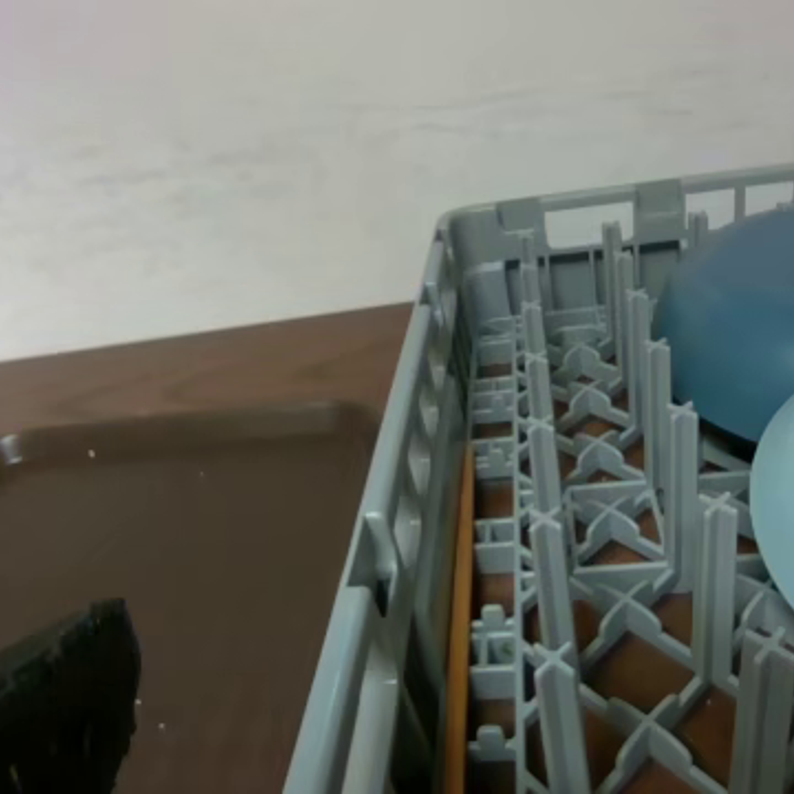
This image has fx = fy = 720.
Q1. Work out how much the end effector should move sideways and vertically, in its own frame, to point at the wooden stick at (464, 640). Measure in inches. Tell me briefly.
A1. It's 0.2 in left and 5.2 in down.

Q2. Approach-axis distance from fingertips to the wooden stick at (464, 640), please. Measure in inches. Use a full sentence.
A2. Along the tool axis, the wooden stick at (464, 640) sits beyond the tool tip by 5.5 in.

